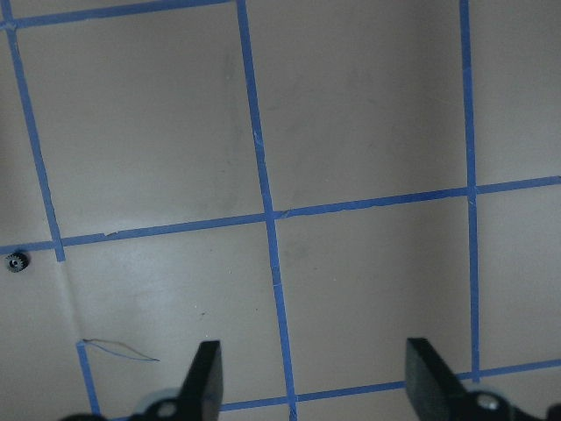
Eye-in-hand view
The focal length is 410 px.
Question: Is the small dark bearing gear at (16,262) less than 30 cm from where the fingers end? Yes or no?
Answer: No

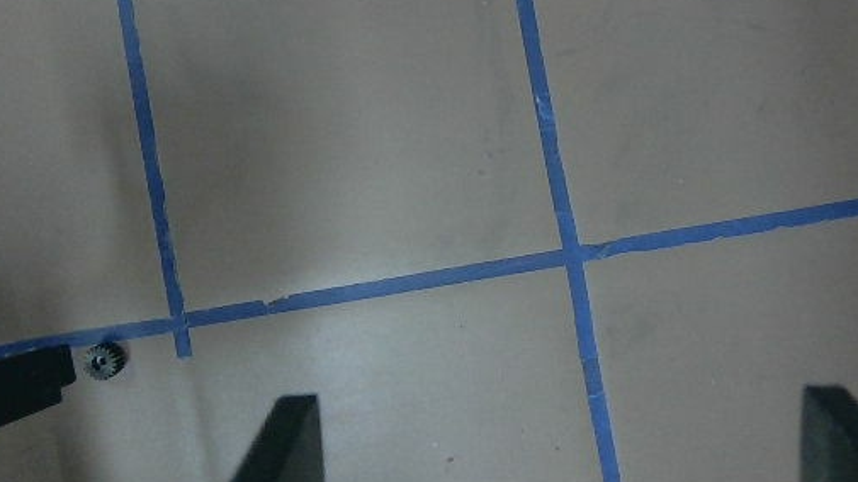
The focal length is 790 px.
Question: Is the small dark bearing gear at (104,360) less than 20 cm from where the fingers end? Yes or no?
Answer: No

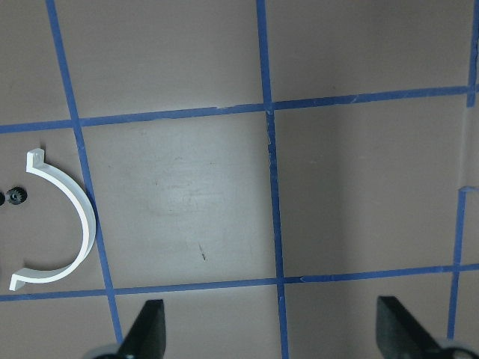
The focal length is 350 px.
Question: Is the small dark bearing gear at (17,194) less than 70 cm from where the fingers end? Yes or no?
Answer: Yes

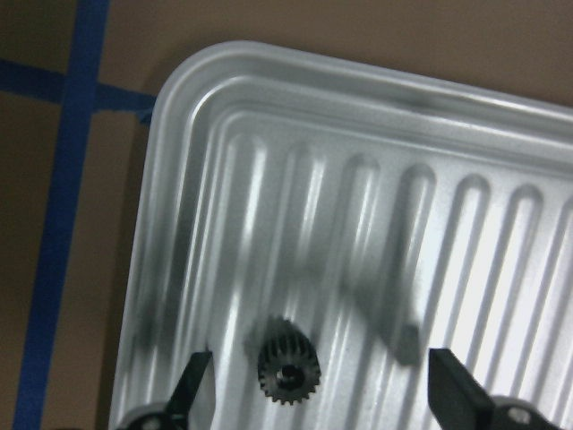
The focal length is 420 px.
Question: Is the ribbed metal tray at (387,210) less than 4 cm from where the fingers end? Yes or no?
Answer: No

